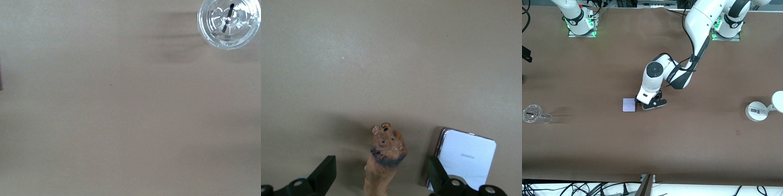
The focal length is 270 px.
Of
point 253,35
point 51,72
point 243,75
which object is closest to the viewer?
point 253,35

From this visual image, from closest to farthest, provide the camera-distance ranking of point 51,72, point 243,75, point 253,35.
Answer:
point 253,35, point 243,75, point 51,72

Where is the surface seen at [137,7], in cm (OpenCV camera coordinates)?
(1.5, -18.4, 55.3)

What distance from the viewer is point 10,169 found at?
64.1cm

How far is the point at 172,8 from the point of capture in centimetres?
54.7

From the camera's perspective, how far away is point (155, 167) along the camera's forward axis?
60.8 cm

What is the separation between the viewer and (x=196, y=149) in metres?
0.59

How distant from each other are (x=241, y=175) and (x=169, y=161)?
17.4 cm

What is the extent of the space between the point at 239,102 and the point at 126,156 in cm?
27.9

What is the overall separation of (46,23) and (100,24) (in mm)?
111

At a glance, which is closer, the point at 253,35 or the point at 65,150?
the point at 253,35

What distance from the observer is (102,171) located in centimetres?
62.1

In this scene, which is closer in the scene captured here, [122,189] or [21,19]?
[21,19]

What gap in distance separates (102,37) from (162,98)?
0.18m

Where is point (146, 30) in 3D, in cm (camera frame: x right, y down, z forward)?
(3.4, -14.0, 55.9)

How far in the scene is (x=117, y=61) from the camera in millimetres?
576

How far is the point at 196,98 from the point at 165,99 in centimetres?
6.6

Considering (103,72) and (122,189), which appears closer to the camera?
(103,72)

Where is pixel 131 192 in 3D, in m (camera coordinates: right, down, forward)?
(0.002, 0.221, 0.624)

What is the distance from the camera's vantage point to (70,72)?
589mm

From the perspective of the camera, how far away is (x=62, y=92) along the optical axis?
59.8 centimetres

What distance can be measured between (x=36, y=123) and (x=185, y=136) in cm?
33.1

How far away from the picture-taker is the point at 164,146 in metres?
0.60
